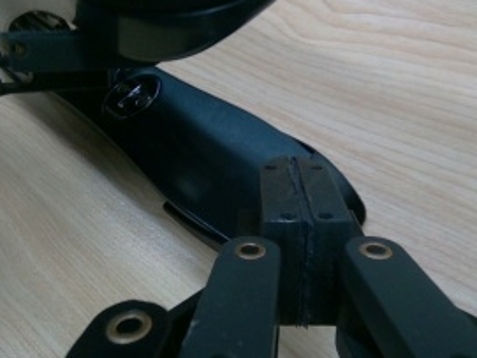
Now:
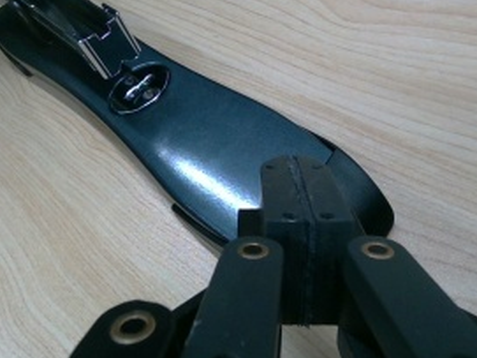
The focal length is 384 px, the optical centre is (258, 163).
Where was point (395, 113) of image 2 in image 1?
[340, 120]
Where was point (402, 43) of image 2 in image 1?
[350, 59]
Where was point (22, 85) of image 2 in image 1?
hidden
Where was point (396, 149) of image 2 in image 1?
[339, 151]
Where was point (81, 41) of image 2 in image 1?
moved
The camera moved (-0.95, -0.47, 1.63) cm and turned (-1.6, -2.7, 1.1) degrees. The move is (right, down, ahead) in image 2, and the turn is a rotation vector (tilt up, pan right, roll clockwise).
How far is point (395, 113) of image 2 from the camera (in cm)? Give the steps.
In image 1: (340, 120)
Lens distortion: small
Without the rotation = (340, 120) rotated by (1.6, 2.7, -1.1) degrees = (358, 107)
Parallax in x = 358 − 395 = -37 px
Pixels from centre = 358 − 258 = 100 px
Depth = (focal length × move right − pixels from centre × move ahead) / parallax = (384 × (-0.95) − 100 × 1.63) / (-37) = (-364.8 − 163) / (-37) = -527.8 / (-37) = 14.3 cm
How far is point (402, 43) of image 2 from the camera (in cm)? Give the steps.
In image 1: (350, 59)
Lens distortion: small
Without the rotation = (350, 59) rotated by (1.6, 2.7, -1.1) degrees = (368, 44)
Parallax in x = 368 − 402 = -34 px
Pixels from centre = 368 − 258 = 110 px
Depth = (focal length × move right − pixels from centre × move ahead) / parallax = (384 × (-0.95) − 110 × 1.63) / (-34) = (-364.8 − 179.3) / (-34) = -544.1 / (-34) = 16.0 cm
